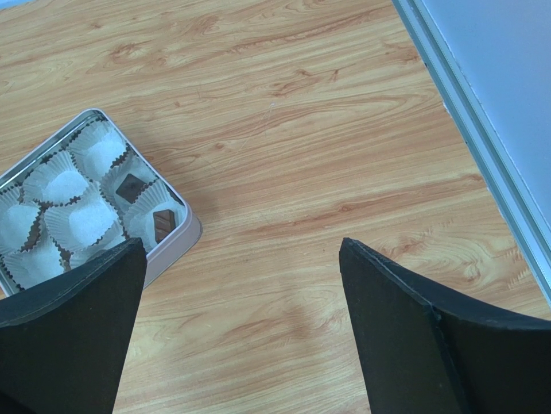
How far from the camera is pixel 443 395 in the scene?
0.075 m

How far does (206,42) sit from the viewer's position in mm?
485

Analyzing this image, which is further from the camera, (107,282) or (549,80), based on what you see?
(549,80)

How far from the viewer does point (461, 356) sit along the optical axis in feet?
0.226

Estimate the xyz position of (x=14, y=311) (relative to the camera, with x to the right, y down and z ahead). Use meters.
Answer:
(-0.055, 0.022, 0.072)

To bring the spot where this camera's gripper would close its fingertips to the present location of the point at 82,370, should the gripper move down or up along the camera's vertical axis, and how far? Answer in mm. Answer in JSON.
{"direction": "down", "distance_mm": 25}

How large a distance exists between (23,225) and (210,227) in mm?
201

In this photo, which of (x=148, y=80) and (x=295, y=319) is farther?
(x=148, y=80)

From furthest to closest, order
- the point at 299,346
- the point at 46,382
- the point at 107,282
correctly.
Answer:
the point at 299,346 > the point at 107,282 > the point at 46,382

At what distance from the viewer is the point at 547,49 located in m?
0.381

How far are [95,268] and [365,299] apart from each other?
0.083 meters

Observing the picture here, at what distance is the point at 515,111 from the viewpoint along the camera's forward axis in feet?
1.429

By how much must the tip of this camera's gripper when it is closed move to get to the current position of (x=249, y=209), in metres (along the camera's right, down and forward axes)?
(-0.014, -0.014, 0.253)

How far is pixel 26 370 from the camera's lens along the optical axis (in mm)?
66

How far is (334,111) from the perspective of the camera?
1.443 feet

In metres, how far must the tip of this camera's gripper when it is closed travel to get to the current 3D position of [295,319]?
0.234

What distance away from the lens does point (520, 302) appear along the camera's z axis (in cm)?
36.1

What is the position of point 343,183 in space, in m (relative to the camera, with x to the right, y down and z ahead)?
(0.072, -0.025, 0.408)

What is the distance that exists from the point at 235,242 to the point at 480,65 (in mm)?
370

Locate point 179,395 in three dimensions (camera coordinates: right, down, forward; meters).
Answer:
(-0.091, 0.177, 0.340)

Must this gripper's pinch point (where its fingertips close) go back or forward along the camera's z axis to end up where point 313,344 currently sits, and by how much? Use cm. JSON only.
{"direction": "forward", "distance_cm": 20.4}

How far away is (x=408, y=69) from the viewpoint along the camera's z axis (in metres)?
0.456

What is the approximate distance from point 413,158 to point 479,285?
14.2 centimetres

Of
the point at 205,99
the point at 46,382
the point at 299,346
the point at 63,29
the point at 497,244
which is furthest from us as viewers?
the point at 63,29

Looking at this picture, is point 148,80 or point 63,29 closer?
point 148,80

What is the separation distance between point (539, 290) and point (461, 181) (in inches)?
4.79

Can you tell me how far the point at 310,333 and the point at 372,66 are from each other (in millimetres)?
319
